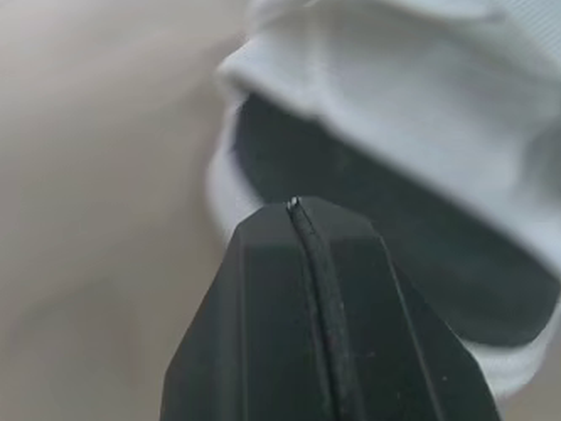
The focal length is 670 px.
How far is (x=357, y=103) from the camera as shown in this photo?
0.165m

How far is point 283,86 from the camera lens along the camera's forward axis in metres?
0.169

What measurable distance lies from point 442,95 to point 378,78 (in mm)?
16

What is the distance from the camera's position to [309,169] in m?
0.162

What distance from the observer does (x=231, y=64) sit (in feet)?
0.574

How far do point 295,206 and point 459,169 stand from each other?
0.085m

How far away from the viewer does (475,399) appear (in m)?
0.063

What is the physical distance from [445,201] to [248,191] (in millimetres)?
47

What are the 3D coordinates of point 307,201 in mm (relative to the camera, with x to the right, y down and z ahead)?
(3, -1, 87)

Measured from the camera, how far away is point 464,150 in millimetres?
162

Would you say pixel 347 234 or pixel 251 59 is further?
pixel 251 59

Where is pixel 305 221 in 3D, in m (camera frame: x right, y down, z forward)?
(0.003, 0.001, 0.082)

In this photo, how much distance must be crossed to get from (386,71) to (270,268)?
0.103 meters

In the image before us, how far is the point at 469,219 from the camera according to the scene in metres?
0.158

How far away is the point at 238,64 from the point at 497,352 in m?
0.094

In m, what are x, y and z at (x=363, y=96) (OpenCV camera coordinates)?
(0.020, -0.028, 0.165)

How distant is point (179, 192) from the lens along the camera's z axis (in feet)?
0.641

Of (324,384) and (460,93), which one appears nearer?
(324,384)

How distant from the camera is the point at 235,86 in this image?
0.179m

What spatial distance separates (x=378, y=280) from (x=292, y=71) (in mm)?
107
